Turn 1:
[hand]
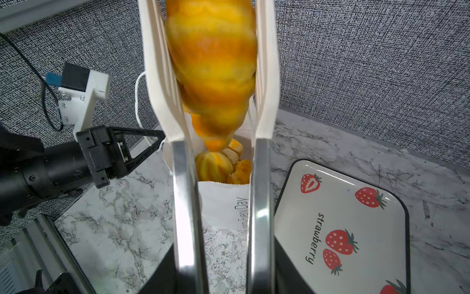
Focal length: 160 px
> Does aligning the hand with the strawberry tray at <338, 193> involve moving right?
Yes
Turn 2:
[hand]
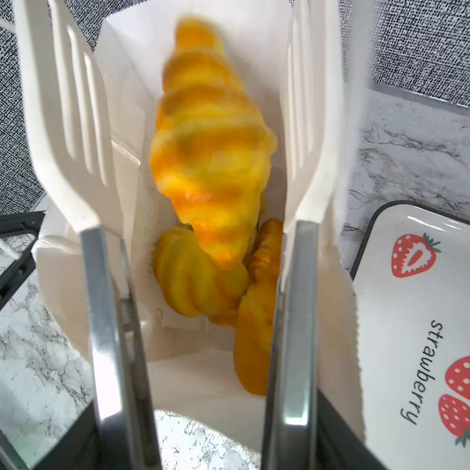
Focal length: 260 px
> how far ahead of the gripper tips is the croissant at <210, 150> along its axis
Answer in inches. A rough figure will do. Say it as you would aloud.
Four inches
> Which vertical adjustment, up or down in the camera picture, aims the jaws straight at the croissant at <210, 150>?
Up
